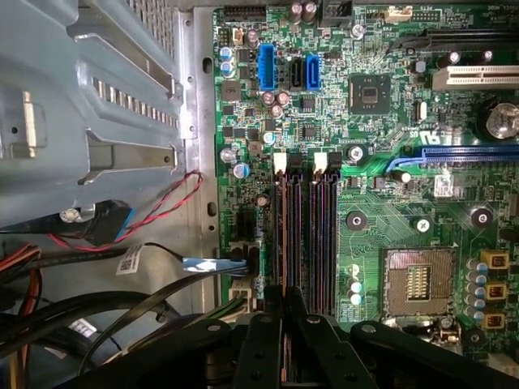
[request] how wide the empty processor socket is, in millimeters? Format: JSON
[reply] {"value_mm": 41}
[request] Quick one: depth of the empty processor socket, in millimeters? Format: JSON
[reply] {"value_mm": 191}
